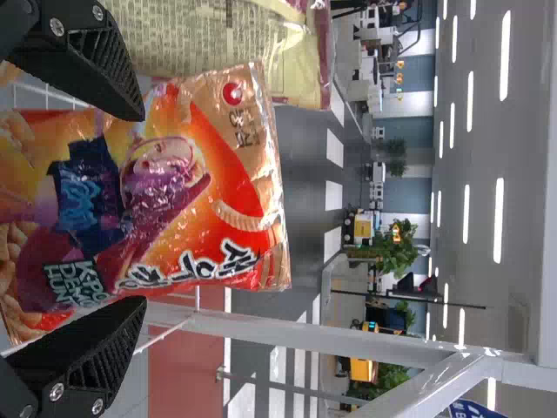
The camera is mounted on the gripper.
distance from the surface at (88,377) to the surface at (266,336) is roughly 16.9 centimetres
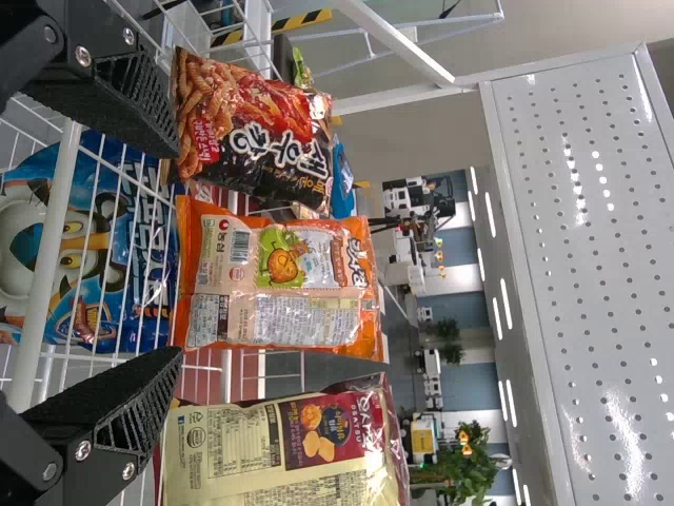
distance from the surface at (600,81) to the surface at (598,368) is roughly 33.0 centimetres
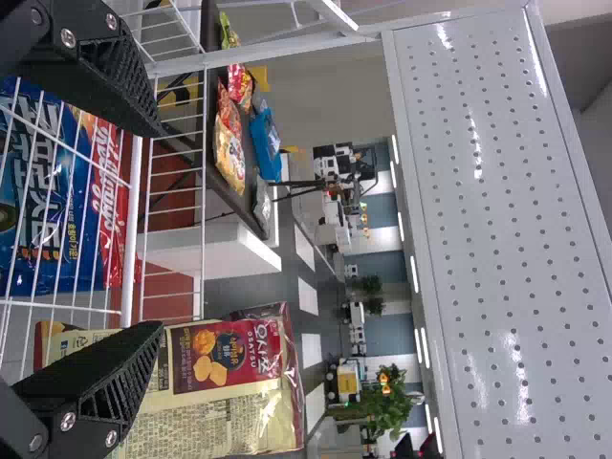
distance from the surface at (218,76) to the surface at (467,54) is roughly 108.8 centimetres
